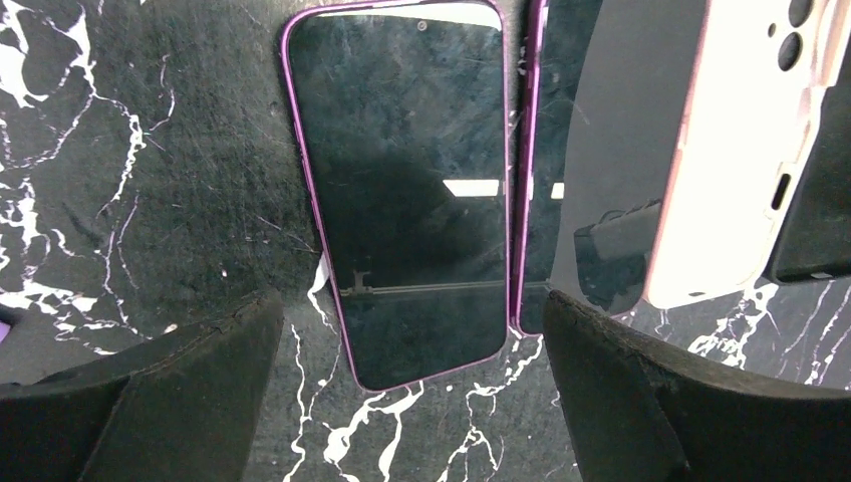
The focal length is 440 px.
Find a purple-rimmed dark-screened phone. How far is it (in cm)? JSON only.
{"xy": [394, 64], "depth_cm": 14.1}
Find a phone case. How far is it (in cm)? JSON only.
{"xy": [308, 178], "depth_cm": 14.4}
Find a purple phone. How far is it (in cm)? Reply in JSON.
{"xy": [557, 45], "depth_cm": 15.5}
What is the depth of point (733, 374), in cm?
7.8
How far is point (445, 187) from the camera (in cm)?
16.3
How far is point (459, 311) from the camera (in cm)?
18.3
